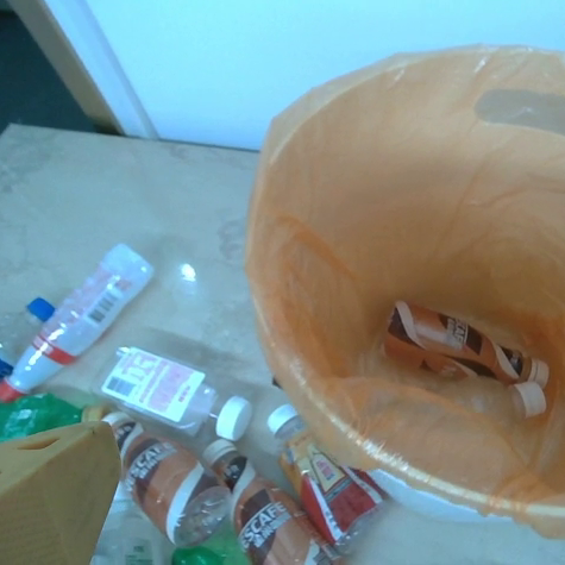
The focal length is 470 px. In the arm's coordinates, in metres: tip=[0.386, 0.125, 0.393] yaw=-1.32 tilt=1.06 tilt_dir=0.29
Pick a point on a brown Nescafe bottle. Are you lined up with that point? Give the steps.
Brown Nescafe bottle: at (276, 534)
Spot straight below the gripper: (382, 558)
Error right in the picture ~ -0.082 m
Error up in the picture ~ 0.013 m
Picture right, in the arm's axes = (cos(yaw), sin(yaw)) = (cos(-1.32), sin(-1.32)) = (0.248, -0.969)
Picture up, in the arm's axes = (-sin(yaw), cos(yaw)) = (0.969, 0.248)
Move = error right * picture right + error up * picture up = -0.082 * (0.248, -0.969) + 0.013 * (0.969, 0.248) = (-0.008, 0.083) m
Goal = tip + move = (0.386, 0.125) + (-0.008, 0.083) = (0.378, 0.208) m
Distance to move = sqrt((-0.008)**2 + 0.083**2) = 0.083 m
Lined up (within 0.02 m)? 0.083 >= 0.02, so no
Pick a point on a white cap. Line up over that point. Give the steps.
White cap: at (234, 416)
Spot straight below the gripper: (382, 558)
Error right in the picture ~ -0.135 m
Error up in the picture ~ 0.113 m
Picture right, in the arm's axes = (cos(yaw), sin(yaw)) = (cos(-1.32), sin(-1.32)) = (0.248, -0.969)
Picture up, in the arm's axes = (-sin(yaw), cos(yaw)) = (0.969, 0.248)
Move = error right * picture right + error up * picture up = -0.135 * (0.248, -0.969) + 0.113 * (0.969, 0.248) = (0.076, 0.159) m
Goal = tip + move = (0.386, 0.125) + (0.076, 0.159) = (0.462, 0.284) m
Distance to move = sqrt(0.076**2 + 0.159**2) = 0.176 m
Lined up before the move (within 0.02 m)? 0.176 >= 0.02, so no
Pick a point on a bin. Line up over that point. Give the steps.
Bin: at (533, 195)
Spot straight below the gripper: (382, 558)
Error right in the picture ~ 0.128 m
Error up in the picture ~ 0.233 m
Picture right, in the arm's axes = (cos(yaw), sin(yaw)) = (cos(-1.32), sin(-1.32)) = (0.248, -0.969)
Picture up, in the arm's axes = (-sin(yaw), cos(yaw)) = (0.969, 0.248)
Move = error right * picture right + error up * picture up = 0.128 * (0.248, -0.969) + 0.233 * (0.969, 0.248) = (0.258, -0.066) m
Goal = tip + move = (0.386, 0.125) + (0.258, -0.066) = (0.644, 0.059) m
Distance to move = sqrt(0.258**2 + (-0.066)**2) = 0.266 m
Lined up before the move (within 0.02 m)? 0.266 >= 0.02, so no
